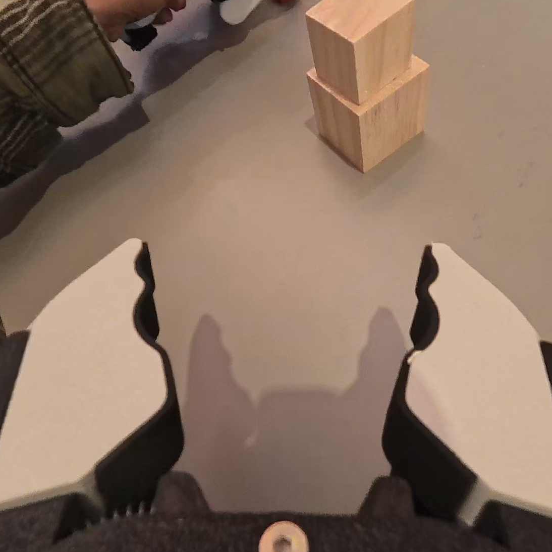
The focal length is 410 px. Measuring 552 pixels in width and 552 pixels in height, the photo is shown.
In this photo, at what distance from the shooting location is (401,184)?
0.253 m

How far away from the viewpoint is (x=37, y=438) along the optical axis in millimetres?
67

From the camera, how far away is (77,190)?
0.323 meters

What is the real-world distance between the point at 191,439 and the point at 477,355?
18.0 centimetres

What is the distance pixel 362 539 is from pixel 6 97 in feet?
1.037

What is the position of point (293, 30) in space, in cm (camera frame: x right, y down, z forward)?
(1.5, -20.8, 33.9)

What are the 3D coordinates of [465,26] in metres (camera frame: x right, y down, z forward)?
(0.140, -0.184, 0.293)

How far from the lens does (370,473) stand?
19.4 centimetres

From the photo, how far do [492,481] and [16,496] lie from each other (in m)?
0.069

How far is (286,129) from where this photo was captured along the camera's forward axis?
296mm

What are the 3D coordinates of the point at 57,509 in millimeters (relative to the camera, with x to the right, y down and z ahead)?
(-30, 32, 58)

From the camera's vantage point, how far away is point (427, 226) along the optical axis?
0.238 metres

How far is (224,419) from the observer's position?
8.74 inches

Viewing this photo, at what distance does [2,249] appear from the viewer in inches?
12.46

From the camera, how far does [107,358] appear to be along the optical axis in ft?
0.267
